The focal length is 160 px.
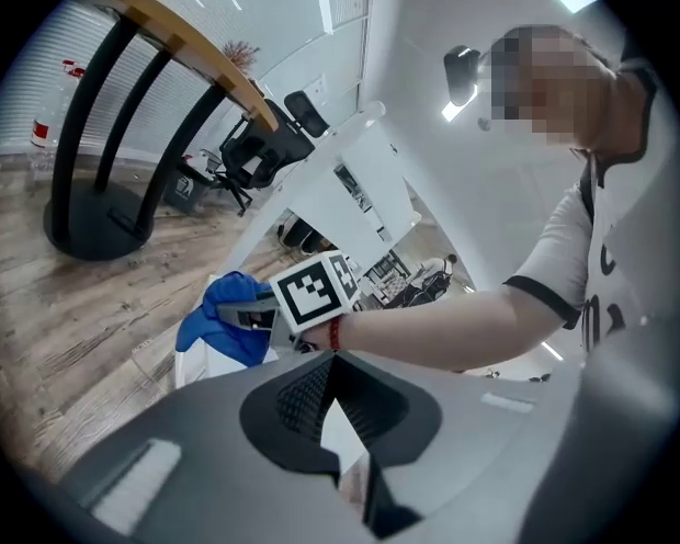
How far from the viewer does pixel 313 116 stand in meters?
0.75

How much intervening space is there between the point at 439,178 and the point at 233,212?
3622 millimetres

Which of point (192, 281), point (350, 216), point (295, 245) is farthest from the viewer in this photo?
point (295, 245)

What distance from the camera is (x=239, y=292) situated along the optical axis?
0.726 feet

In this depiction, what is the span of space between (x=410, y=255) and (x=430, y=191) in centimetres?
154.8

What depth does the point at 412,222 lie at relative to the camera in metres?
0.47

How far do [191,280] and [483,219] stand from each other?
4765 millimetres

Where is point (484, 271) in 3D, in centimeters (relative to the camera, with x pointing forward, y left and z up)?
(342.4, -360.8, 0.3)

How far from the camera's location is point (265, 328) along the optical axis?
0.19m

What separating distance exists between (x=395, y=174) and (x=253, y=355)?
43.5 cm

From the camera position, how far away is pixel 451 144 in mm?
2478

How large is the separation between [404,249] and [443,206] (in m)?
1.32

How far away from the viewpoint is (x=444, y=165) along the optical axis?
2714 millimetres

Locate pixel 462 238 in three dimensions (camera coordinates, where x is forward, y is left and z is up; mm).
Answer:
(3179, -2710, 732)

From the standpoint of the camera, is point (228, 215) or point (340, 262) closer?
point (340, 262)

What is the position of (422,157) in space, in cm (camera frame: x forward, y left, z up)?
(271.4, -166.0, 226.8)

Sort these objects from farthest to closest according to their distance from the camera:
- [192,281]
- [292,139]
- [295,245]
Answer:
[295,245], [292,139], [192,281]

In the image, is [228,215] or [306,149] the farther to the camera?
[228,215]

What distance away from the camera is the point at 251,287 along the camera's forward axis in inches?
9.39

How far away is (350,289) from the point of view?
7.19 inches

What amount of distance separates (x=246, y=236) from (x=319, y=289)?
0.622ft

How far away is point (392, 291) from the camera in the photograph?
2.81 m
